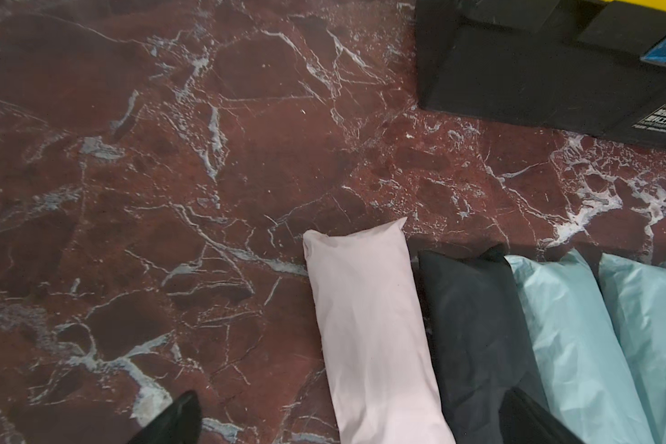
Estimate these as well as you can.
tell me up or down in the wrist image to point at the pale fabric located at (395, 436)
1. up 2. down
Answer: 2
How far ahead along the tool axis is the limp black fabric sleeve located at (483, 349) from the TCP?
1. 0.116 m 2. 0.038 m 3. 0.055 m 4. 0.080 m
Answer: 4
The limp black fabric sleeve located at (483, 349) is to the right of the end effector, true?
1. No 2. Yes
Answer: 2
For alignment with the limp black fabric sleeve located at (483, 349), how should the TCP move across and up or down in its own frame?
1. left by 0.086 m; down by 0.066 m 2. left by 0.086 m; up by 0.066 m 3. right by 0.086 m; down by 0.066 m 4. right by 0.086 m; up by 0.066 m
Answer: 3
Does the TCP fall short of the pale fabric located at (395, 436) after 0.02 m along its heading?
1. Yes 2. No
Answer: 1
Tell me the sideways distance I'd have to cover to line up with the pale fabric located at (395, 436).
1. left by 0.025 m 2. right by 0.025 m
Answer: 2
